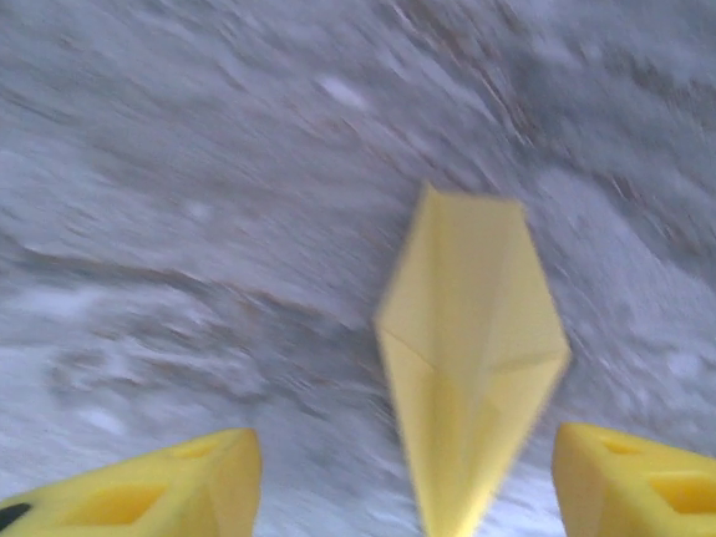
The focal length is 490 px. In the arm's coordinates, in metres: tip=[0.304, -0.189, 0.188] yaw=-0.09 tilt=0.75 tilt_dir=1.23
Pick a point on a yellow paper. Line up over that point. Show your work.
Yellow paper: at (475, 349)
Going straight down, the gripper lands at: (331, 422)
Gap right in the picture ≈ 0.075 m
Gap up in the picture ≈ 0.038 m
Picture right, in the arm's axes = (cos(yaw), sin(yaw)) = (cos(-0.09), sin(-0.09)) = (0.996, -0.090)
Picture up, in the arm's axes = (-sin(yaw), cos(yaw)) = (0.090, 0.996)
Move = gap right · picture right + gap up · picture up = 0.075 · (0.996, -0.090) + 0.038 · (0.090, 0.996) = (0.078, 0.031) m
Goal = tip + move = (0.304, -0.189) + (0.078, 0.031) = (0.382, -0.158) m
Distance to move = √(0.078² + 0.031²) = 0.084 m
Lined up already (within 0.02 m)? 0.084 ≥ 0.02, so no
